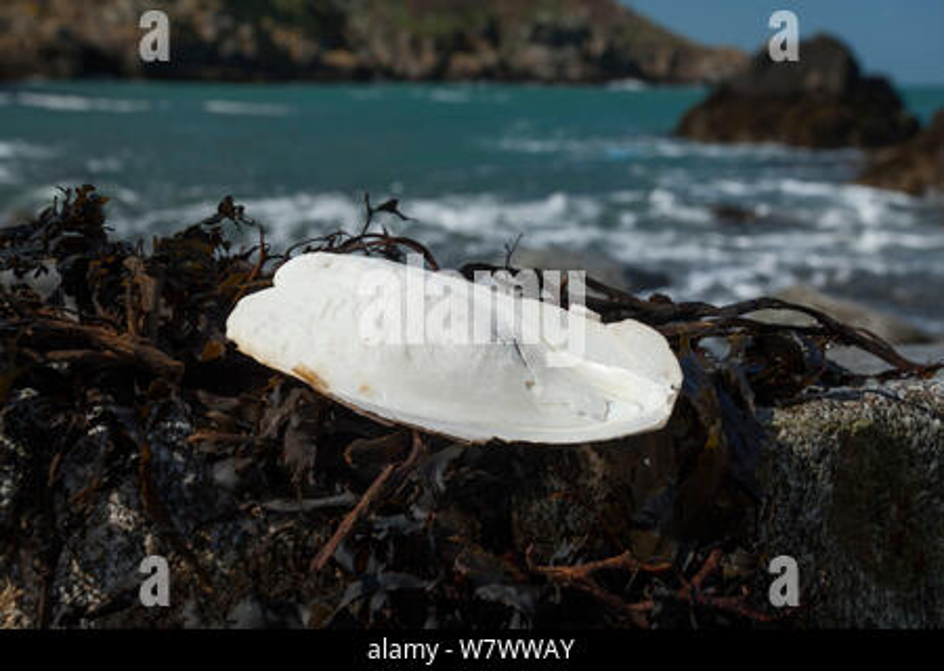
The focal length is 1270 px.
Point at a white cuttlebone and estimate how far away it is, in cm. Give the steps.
Pixel: (449, 365)
Edge pixels: (231, 315), (672, 403)
Apparent size = sqrt((672 - 231)**2 + (403 - 315)**2) = 450 px
Actual size ~ 16.0 cm
Depth = focal length * actual size / apparent size = 1270 * 16.0 / 450 = 45.2 cm
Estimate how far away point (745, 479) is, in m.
0.454
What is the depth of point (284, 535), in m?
0.454
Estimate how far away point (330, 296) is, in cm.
45.6
